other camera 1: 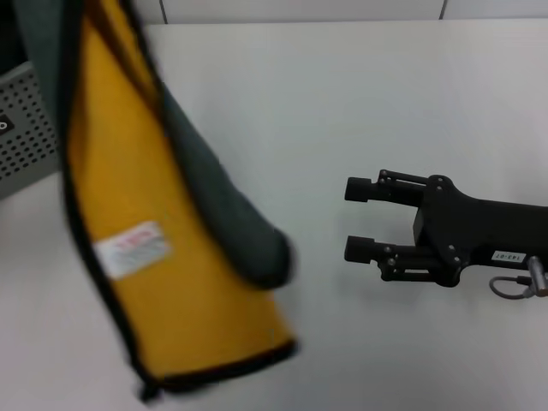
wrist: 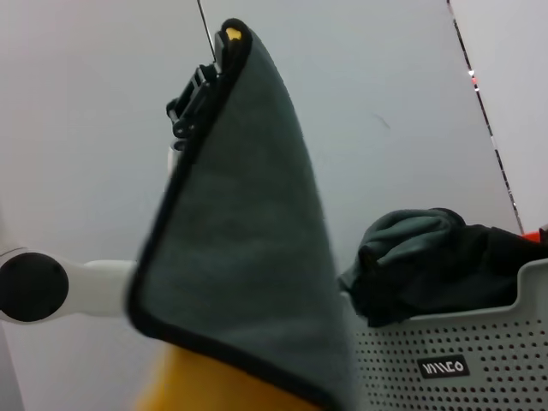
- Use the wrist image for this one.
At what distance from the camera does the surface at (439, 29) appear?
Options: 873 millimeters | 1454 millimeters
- 873 millimeters
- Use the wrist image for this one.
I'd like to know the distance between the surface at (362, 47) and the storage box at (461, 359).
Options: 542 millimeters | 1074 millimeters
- 542 millimeters
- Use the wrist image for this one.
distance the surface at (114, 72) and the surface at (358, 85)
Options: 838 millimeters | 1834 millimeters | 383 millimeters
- 383 millimeters
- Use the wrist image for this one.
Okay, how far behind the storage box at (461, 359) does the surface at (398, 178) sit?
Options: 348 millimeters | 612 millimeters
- 348 millimeters
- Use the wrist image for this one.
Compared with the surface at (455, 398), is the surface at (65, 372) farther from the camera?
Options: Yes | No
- Yes
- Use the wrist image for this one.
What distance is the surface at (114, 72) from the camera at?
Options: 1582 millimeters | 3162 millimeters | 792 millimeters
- 792 millimeters
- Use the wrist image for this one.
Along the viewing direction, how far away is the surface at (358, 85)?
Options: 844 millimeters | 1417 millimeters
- 844 millimeters
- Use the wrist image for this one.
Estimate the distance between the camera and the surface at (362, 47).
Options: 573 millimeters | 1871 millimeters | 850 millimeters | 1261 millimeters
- 850 millimeters
